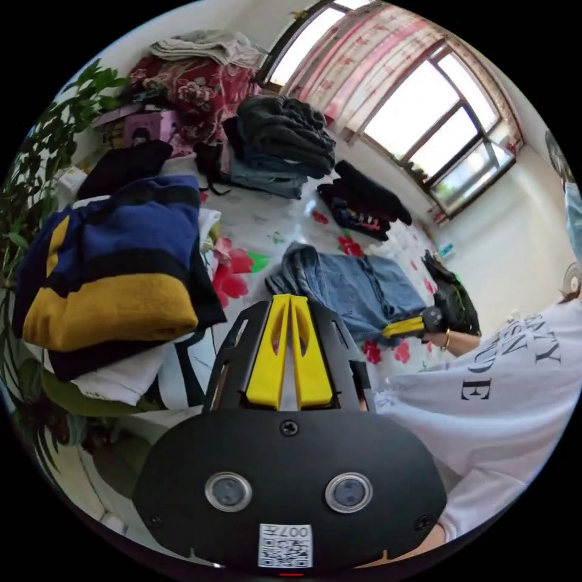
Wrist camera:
| dist the surface at (348,234) to the jeans near (351,288) | 30.9cm |
| distance from the surface at (294,217) to the surface at (430,213) | 240.9cm |
| the surface at (172,396) to the surface at (248,229) dist | 41.1cm |
| distance camera to the jeans near (351,288) | 47.2cm |
| camera-to-surface at (294,217) distance | 55.2cm |
| closest between the surface at (348,234) and the surface at (356,286) | the surface at (356,286) |
| sensor-to-surface at (248,229) distance | 43.1cm |
| the surface at (430,213) z distance from camera | 174.0cm |
